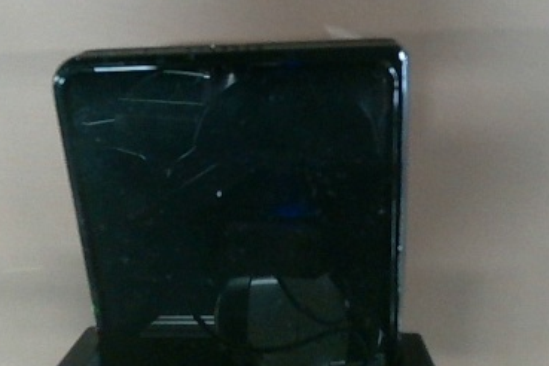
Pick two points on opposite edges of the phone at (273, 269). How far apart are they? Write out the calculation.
Actual span ≈ 6.8 cm
Endpoints: (87, 269), (400, 269)
Span in pixels = 400 - 87 = 313 px
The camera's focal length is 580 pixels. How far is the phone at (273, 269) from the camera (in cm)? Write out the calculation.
Depth = focal length * actual span / span in pixels = 580 * 6.8 / 313 = 12.6 cm
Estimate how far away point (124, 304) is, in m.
0.127
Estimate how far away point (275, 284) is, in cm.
12.4
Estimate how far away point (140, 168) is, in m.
0.118
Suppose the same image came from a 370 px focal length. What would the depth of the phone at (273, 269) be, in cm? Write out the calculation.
Depth = focal length * actual span / span in pixels = 370 * 6.8 / 313 = 8.0 cm
